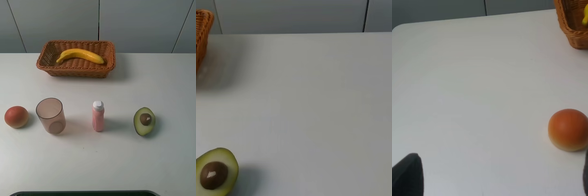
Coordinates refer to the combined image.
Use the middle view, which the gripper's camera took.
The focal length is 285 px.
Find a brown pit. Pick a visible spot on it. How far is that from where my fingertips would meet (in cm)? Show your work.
Where the fingertips would meet: pixel (302, 189), depth ≈ 12.0 cm
Brown pit: pixel (212, 178), depth ≈ 37.7 cm
Ahead = object depth − fingertip depth = 37.7 − 12.0 = 25.7 cm
Right of the fingertips ≈ -10.8 cm
Down from the fingertips ≈ 5.1 cm
Straight-line distance = √(ahead² + right² + down²) = √(25.7² + (-10.8)² + 5.1²) = 28.3 cm
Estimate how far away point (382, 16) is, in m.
0.753
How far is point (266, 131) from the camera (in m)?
0.479
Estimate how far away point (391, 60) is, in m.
0.586
